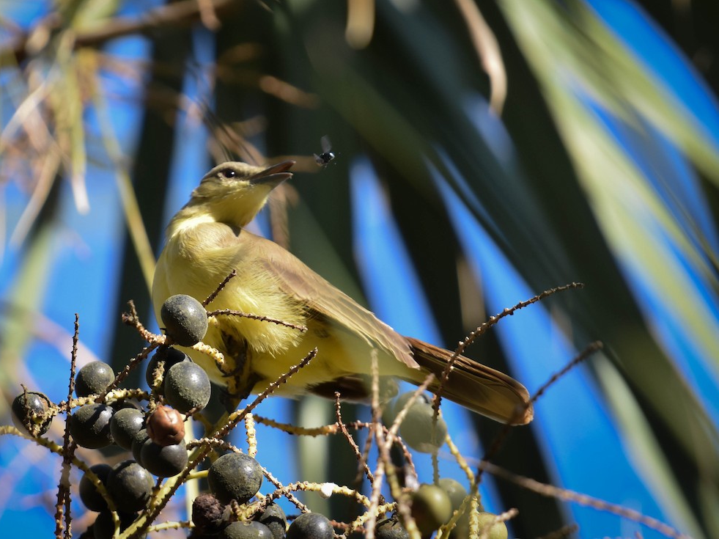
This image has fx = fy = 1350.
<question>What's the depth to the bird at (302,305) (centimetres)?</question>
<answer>54.4</answer>
